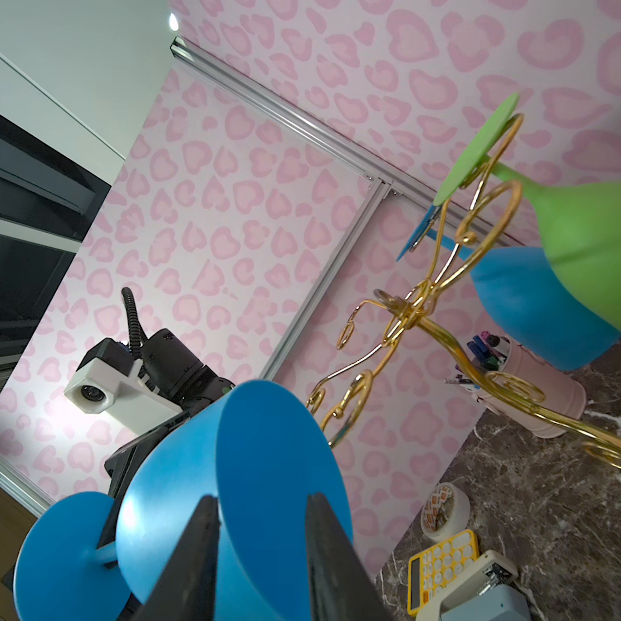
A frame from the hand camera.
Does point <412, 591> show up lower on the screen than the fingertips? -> Yes
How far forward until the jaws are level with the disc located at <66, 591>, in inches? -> Around 1.9 inches
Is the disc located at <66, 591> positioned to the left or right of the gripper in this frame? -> Left
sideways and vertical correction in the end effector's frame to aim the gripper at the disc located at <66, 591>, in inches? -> 4.3 inches left / 5.2 inches down
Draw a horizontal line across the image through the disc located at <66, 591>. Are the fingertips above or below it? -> Above
